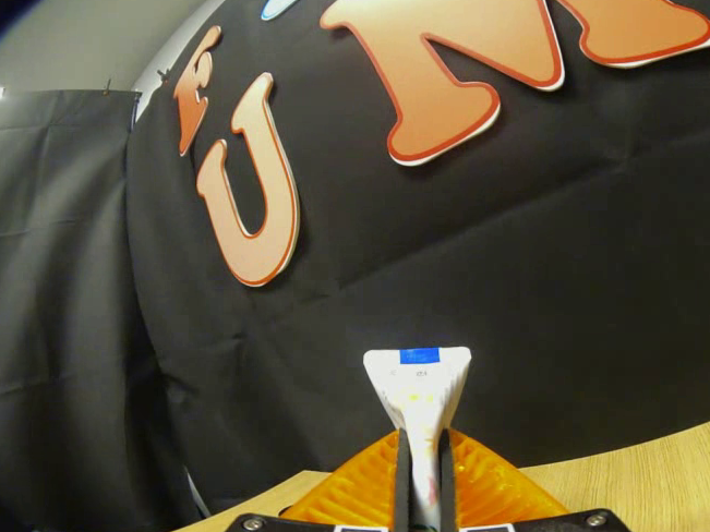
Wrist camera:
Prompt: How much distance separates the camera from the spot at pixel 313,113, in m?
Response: roughly 0.387 m

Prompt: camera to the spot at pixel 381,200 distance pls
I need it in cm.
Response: roughly 34.4 cm

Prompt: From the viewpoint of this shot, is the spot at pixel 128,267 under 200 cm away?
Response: yes

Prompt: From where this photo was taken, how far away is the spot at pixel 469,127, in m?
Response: roughly 0.265 m

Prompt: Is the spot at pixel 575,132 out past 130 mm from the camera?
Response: yes

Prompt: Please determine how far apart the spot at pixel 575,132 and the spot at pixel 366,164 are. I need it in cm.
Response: roughly 20.5 cm

